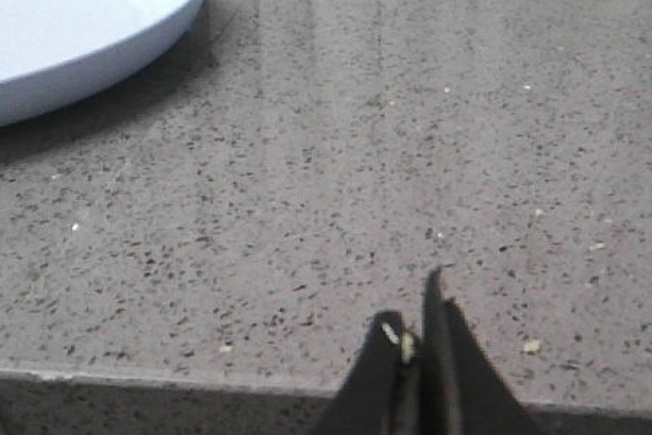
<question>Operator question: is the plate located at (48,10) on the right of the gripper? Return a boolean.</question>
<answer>false</answer>
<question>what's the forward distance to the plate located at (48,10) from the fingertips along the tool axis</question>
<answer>27.6 cm</answer>
